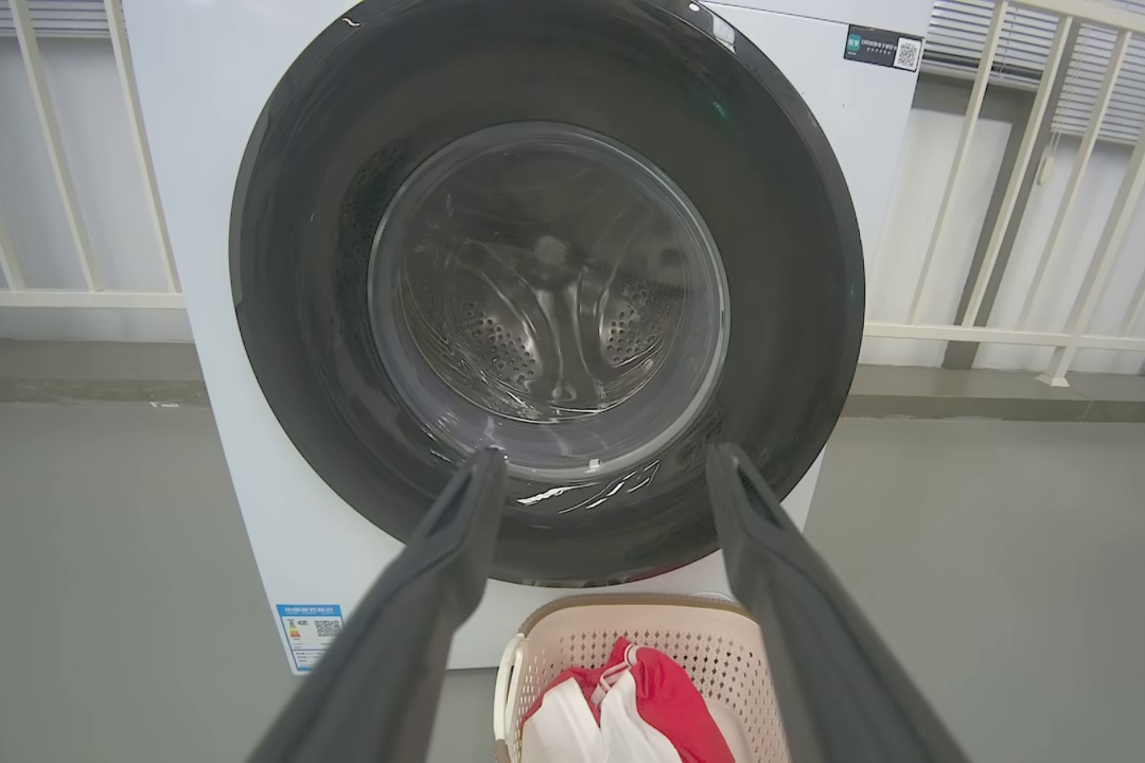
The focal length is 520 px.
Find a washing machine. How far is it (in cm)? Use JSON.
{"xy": [526, 202], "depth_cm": 42.8}
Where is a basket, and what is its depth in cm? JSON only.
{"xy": [701, 628], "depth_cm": 60.6}
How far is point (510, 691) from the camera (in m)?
0.491
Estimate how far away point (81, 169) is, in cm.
107.6
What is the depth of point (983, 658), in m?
0.726
